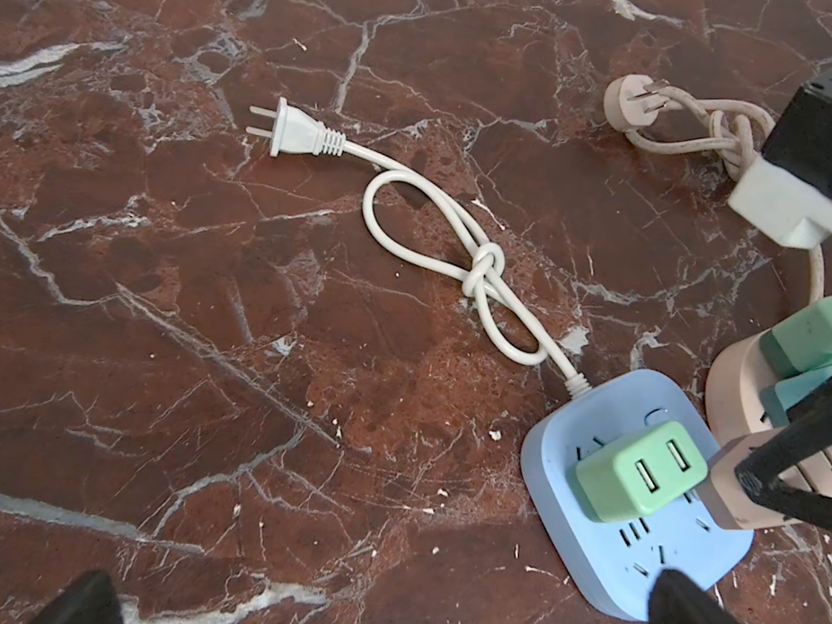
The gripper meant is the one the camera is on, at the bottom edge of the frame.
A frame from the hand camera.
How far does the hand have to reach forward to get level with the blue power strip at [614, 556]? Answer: 11.9 cm
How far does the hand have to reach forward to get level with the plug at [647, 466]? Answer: 11.5 cm
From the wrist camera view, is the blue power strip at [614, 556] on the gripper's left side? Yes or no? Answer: No
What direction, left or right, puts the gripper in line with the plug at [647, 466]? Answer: Right
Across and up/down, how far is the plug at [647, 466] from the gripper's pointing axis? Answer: 11.1 cm to the right, 8.0 cm down
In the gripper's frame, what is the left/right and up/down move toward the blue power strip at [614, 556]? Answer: 10.9 cm to the right, 13.6 cm down
